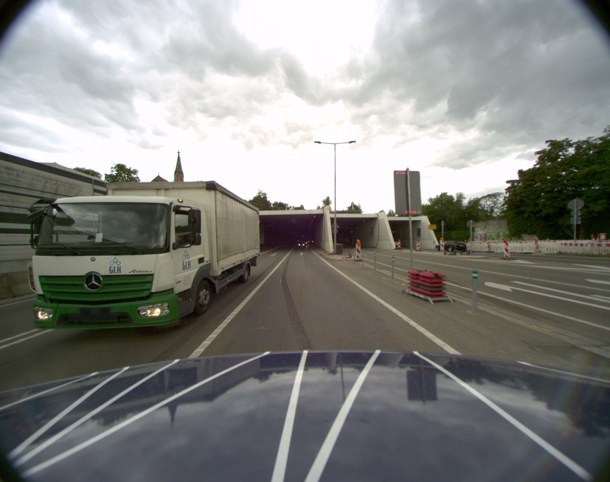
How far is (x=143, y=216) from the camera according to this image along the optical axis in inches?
144

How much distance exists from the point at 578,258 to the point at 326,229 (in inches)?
872

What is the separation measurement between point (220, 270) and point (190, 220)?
1.56 meters

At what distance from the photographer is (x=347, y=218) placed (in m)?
39.6

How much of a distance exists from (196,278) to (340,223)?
161 ft

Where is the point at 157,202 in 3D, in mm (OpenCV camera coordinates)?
(-3570, -984, 5150)

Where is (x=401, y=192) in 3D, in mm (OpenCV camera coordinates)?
(2657, -1416, 5976)

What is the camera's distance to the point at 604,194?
783 inches

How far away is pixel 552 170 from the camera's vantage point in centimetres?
2090

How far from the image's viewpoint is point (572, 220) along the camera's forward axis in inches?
737

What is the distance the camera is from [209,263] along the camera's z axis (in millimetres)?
5194

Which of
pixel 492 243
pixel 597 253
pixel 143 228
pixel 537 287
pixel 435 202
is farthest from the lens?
pixel 435 202

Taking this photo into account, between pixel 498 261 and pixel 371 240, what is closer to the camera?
pixel 498 261

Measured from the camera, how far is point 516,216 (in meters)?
26.4

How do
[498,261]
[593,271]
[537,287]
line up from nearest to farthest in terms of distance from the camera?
[537,287]
[593,271]
[498,261]

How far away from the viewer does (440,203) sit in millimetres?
47908

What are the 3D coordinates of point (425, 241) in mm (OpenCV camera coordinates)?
(22781, -311, 40797)

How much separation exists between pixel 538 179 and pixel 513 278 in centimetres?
2162

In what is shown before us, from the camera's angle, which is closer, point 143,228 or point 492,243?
point 143,228

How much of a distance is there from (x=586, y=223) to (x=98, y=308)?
37.6 metres

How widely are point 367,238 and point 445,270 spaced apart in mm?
32530

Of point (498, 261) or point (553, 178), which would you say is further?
point (553, 178)

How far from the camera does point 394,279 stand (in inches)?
336
